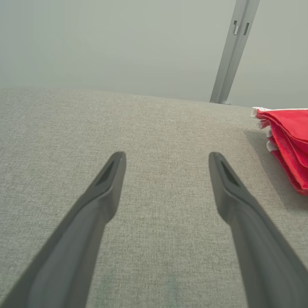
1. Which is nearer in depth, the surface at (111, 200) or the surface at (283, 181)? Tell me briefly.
The surface at (111, 200), it seems.
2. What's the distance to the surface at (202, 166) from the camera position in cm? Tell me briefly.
I'd estimate 25.7 cm.
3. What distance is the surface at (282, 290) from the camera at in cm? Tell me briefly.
Close to 5.2 cm.
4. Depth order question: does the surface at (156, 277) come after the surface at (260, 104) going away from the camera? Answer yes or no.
No
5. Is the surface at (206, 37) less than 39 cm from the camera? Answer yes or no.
No
